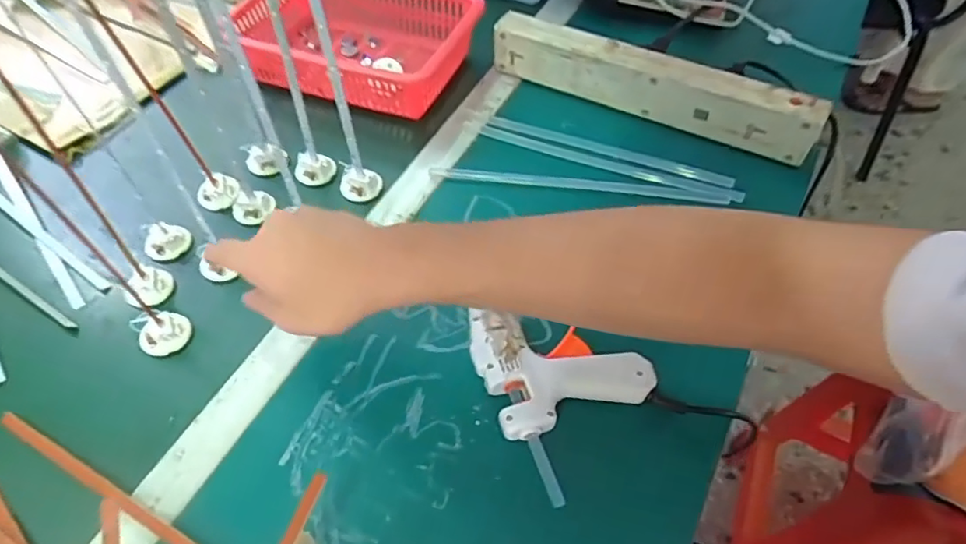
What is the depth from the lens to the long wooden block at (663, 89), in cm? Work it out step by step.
Opposite edges: (494, 43), (820, 136)
True span across the line of sight ≈ 32.5 cm
Span in the image = √((820 − 494)² + (136 − 43)²) = 339 px
Focal length ≈ 590 px
Distance = focal length × true span ÷ span in the image = 590 × 32.5 ÷ 339 = 56.6 cm
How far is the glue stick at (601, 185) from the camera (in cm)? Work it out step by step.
Opposite edges: (433, 172), (730, 199)
True span across the line of sight ≈ 27.1 cm
Span in the image = √((730 − 433)² + (199 − 172)²) = 298 px
Distance = focal length × true span ÷ span in the image = 590 × 27.1 ÷ 298 = 53.7 cm
